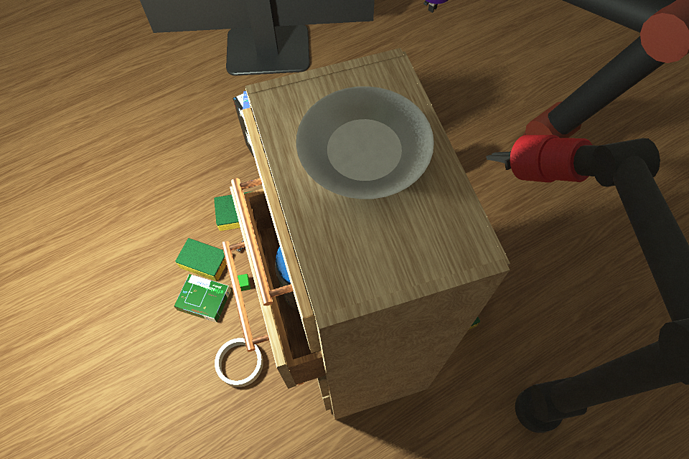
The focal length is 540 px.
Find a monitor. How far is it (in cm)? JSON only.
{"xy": [263, 24], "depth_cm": 134.1}
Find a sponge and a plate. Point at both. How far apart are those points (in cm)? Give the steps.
Sponge: at (202, 259), depth ≈ 114.4 cm
Plate: at (364, 142), depth ≈ 57.7 cm
Gap in the image plane ≈ 35.9 cm
Depth gap = 114.4 - 57.7 = 56.7 cm
Straight-line distance = sqrt(gap in the image plane^2 + depth gap^2) = sqrt(35.9^2 + 56.7^2) = 67.1 cm
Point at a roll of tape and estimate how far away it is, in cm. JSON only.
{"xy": [222, 353], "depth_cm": 107.5}
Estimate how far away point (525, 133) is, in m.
1.286
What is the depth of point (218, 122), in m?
1.351
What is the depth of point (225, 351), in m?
1.083
